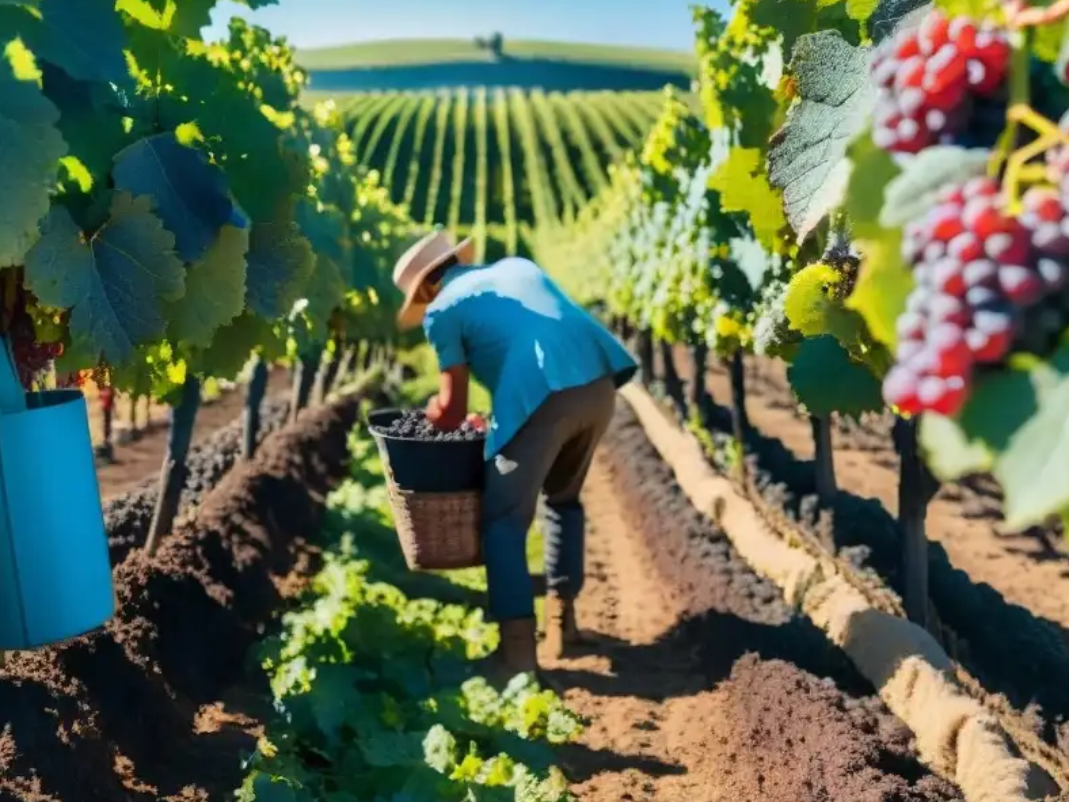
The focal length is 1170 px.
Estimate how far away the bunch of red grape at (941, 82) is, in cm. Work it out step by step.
Endpoints: (933, 11), (932, 145)
Physical size ≈ 11.9 cm
Size in the image = √((933 − 932)² + (145 − 11)²) = 134 px
Distance from the camera = focal length × physical size ÷ size in the image = 1170 × 11.9 ÷ 134 = 103.9 cm
